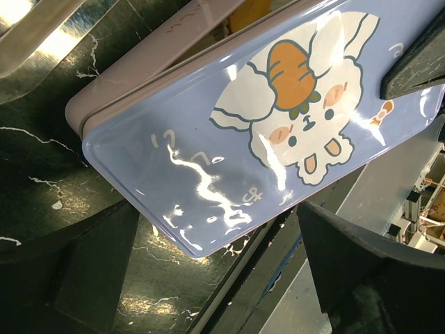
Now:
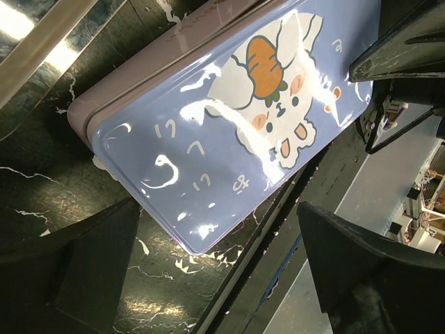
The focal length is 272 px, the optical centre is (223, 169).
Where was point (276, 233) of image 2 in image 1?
[282, 225]
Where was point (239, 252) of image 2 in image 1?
[245, 241]
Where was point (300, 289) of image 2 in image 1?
[300, 285]
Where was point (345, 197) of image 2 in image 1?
[350, 194]
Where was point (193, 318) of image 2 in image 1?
[196, 306]
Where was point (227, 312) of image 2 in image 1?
[229, 303]
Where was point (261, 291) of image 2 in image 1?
[263, 284]
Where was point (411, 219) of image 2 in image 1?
[409, 222]
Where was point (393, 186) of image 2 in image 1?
[395, 188]
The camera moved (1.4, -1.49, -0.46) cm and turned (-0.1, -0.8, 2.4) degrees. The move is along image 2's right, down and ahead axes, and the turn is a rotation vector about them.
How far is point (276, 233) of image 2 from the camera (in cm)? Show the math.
In image 1: (282, 225)
Lens distortion: small
With the camera's turn undone = (282, 225) rotated by (0.1, 0.8, -2.4) degrees = (288, 222)
Shift in x = 288 − 276 = 12 px
Pixels from centre = 288 − 223 = 65 px
Depth = (focal length × move right − pixels from centre × move ahead) ÷ shift = (272 × 1.4 − 65 × (-0.46)) ÷ 12 = (380.8 − (-29.9)) ÷ 12 = 410.7 ÷ 12 = 34.2 cm
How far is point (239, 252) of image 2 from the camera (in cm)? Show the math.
In image 1: (245, 241)
Lens distortion: small
With the camera's turn undone = (245, 241) rotated by (0.1, 0.8, -2.4) degrees = (252, 240)
Shift in x = 252 − 239 = 13 px
Pixels from centre = 252 − 223 = 29 px
Depth = (focal length × move right − pixels from centre × move ahead) ÷ shift = (272 × 1.4 − 29 × (-0.46)) ÷ 13 = (380.8 − (-13.34)) ÷ 13 = 394.14 ÷ 13 = 30.3 cm
